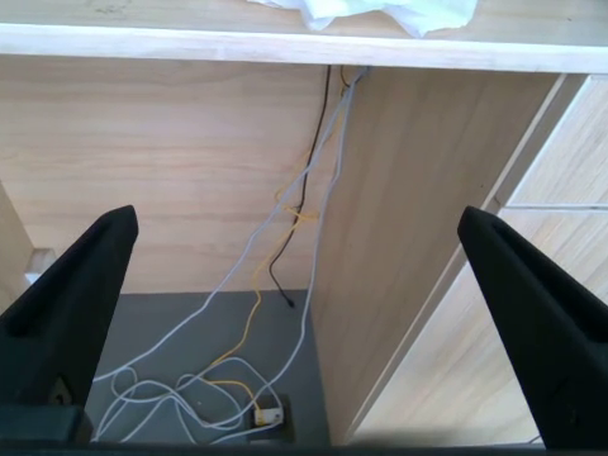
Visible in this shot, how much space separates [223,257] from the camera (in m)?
1.08

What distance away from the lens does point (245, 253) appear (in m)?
1.08

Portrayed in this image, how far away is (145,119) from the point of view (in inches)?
30.65

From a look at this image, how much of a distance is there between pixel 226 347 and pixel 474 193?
815 millimetres

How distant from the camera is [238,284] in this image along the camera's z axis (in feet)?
3.81

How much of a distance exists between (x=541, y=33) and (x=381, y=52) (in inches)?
4.85

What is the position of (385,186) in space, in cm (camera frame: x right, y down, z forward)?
(11.8, -6.0, 64.6)

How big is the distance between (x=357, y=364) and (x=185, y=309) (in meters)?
0.54

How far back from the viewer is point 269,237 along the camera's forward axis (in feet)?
3.43

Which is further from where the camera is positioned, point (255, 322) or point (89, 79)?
point (255, 322)

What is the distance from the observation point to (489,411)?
0.75m

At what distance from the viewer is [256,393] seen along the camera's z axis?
1.01 m

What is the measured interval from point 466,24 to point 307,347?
93.6 centimetres

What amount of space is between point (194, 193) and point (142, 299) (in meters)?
0.40

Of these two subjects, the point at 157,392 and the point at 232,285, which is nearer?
the point at 157,392

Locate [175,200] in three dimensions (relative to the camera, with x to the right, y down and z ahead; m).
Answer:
(-0.293, -0.060, 0.927)

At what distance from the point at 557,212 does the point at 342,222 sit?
0.44m

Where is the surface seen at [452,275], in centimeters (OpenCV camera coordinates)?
(15.9, 5.3, 47.4)

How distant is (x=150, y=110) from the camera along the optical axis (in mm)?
768

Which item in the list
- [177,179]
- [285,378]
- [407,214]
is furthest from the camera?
[285,378]

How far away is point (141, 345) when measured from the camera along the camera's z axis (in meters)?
1.04

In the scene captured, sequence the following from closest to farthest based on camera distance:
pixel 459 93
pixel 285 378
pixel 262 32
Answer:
pixel 262 32, pixel 459 93, pixel 285 378

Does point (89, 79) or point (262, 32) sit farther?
point (89, 79)
